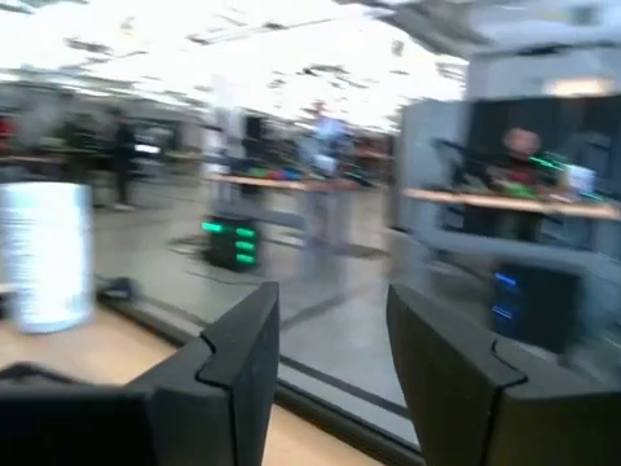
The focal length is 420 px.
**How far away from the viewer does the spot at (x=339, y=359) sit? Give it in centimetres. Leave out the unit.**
227.3

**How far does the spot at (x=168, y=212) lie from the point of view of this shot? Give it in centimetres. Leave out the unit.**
517.6

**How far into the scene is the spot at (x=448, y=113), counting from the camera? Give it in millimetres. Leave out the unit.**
3658

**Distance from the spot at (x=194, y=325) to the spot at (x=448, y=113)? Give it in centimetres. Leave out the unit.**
272.2

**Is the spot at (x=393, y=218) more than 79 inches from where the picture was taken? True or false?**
true

